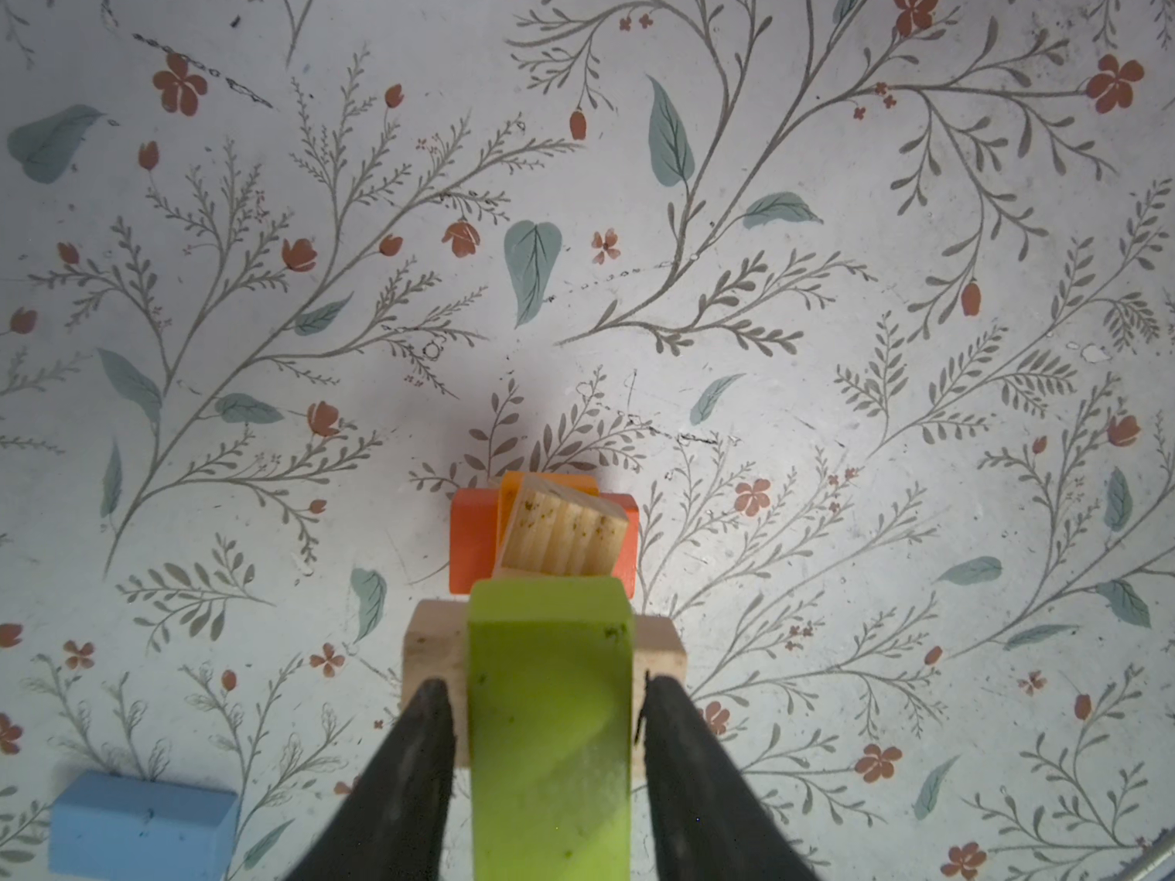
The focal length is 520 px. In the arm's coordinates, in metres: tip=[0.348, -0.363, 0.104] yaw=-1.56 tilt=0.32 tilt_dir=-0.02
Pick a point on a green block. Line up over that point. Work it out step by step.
Green block: at (548, 717)
Spot straight below the gripper: (552, 713)
Offset right in the image ≈ -0.001 m
Offset up in the image ≈ 0.001 m
Image right, in the arm's axes = (cos(yaw), sin(yaw)) = (cos(-1.56), sin(-1.56)) = (0.011, -1.000)
Image up, in the arm's axes = (-sin(yaw), cos(yaw)) = (1.000, 0.011)
Move = offset right × image right + offset up × image up = -0.001 × (0.011, -1.000) + 0.001 × (1.000, 0.011) = (0.001, 0.001) m
Goal = tip + move = (0.348, -0.363) + (0.001, 0.001) = (0.349, -0.362) m
Length of the move = √(0.001² + 0.001²) = 0.001 m
Lined up before moving (within 0.02 m)? 0.001 < 0.02, so yes
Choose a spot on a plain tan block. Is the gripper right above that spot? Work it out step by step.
Plain tan block: at (430, 646)
Spot straight below the gripper: (552, 713)
Offset right in the image ≈ -0.024 m
Offset up in the image ≈ 0.004 m
Image right, in the arm's axes = (cos(yaw), sin(yaw)) = (cos(-1.56), sin(-1.56)) = (0.011, -1.000)
Image up, in the arm's axes = (-sin(yaw), cos(yaw)) = (1.000, 0.011)
Move = offset right × image right + offset up × image up = -0.024 × (0.011, -1.000) + 0.004 × (1.000, 0.011) = (0.004, 0.024) m
Goal = tip + move = (0.348, -0.363) + (0.004, 0.024) = (0.352, -0.339) m
Length of the move = √(0.004² + 0.024²) = 0.024 m
Lined up (within 0.02 m)? 0.024 ≥ 0.02, so no
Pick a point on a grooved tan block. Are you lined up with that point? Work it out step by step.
Grooved tan block: at (563, 535)
Spot straight below the gripper: (552, 713)
Offset right in the image ≈ 0.003 m
Offset up in the image ≈ 0.014 m
Image right, in the arm's axes = (cos(yaw), sin(yaw)) = (cos(-1.56), sin(-1.56)) = (0.011, -1.000)
Image up, in the arm's axes = (-sin(yaw), cos(yaw)) = (1.000, 0.011)
Move = offset right × image right + offset up × image up = 0.003 × (0.011, -1.000) + 0.014 × (1.000, 0.011) = (0.014, -0.003) m
Goal = tip + move = (0.348, -0.363) + (0.014, -0.003) = (0.362, -0.366) m
Length of the move = √(0.014² + (-0.003)²) = 0.014 m
Lined up (within 0.02 m)? 0.014 < 0.02, so yes
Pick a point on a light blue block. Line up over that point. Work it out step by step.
Light blue block: at (141, 829)
Spot straight below the gripper: (552, 713)
Offset right in the image ≈ -0.152 m
Offset up in the image ≈ -0.107 m
Image right, in the arm's axes = (cos(yaw), sin(yaw)) = (cos(-1.56), sin(-1.56)) = (0.011, -1.000)
Image up, in the arm's axes = (-sin(yaw), cos(yaw)) = (1.000, 0.011)
Move = offset right × image right + offset up × image up = -0.152 × (0.011, -1.000) + (-0.107) × (1.000, 0.011) = (-0.109, 0.151) m
Goal = tip + move = (0.348, -0.363) + (-0.109, 0.151) = (0.239, -0.212) m
Length of the move = √((-0.109)² + 0.151²) = 0.186 m
Lined up before moving (within 0.02 m)? 0.186 ≥ 0.02, so no
